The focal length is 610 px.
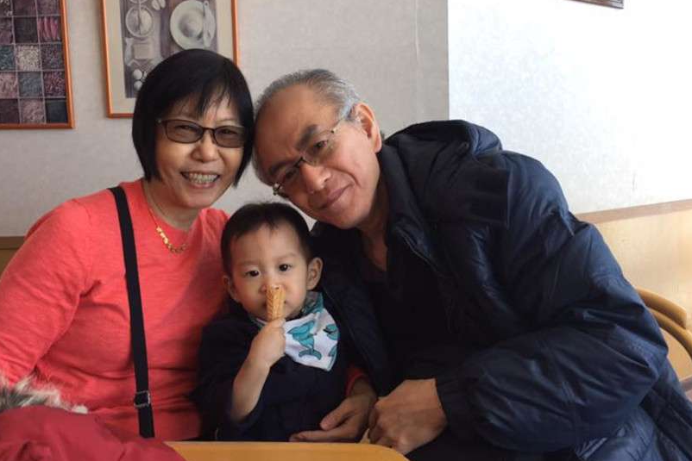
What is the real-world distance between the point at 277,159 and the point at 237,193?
116 cm

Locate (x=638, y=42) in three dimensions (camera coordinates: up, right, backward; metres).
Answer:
(1.07, 1.67, -3.47)

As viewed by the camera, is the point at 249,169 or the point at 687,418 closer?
the point at 687,418

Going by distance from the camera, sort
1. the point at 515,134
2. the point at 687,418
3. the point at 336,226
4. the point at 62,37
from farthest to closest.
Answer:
the point at 515,134 → the point at 62,37 → the point at 336,226 → the point at 687,418

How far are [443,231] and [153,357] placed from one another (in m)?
0.74

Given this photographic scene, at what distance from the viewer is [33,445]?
0.59 metres

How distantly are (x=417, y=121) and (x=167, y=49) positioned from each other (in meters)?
1.08

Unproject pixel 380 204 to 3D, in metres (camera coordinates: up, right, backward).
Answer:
(0.07, 0.09, -1.58)

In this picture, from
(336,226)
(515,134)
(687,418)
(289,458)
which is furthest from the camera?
(515,134)

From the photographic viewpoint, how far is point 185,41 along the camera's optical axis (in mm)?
2469

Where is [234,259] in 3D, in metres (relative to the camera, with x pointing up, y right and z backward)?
(-0.07, -0.27, -1.50)

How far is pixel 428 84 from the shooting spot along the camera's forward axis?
8.47ft

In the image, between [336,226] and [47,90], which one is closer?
[336,226]

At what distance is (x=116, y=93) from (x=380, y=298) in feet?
4.94

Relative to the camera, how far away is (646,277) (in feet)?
12.0

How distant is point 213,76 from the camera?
4.66 feet

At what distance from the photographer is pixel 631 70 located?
136 inches

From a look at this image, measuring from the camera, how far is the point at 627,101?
347 cm

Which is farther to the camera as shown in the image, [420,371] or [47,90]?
[47,90]

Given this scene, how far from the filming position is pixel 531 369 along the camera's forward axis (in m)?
1.24

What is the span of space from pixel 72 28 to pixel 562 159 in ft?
7.82

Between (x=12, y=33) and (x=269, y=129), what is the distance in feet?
5.38

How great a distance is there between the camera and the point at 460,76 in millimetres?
2664
